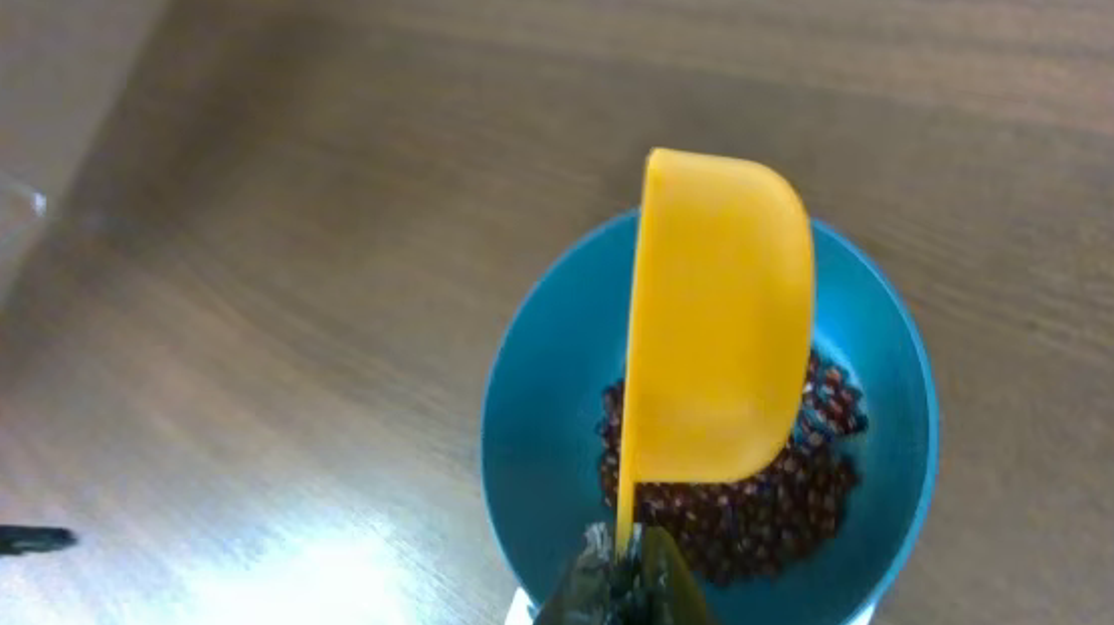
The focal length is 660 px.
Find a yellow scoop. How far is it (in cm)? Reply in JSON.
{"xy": [724, 272], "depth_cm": 9.8}
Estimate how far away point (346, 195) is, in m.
0.503
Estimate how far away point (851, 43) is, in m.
0.358
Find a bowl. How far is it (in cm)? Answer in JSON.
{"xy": [558, 362], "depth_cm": 29.0}
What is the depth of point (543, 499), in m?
0.272
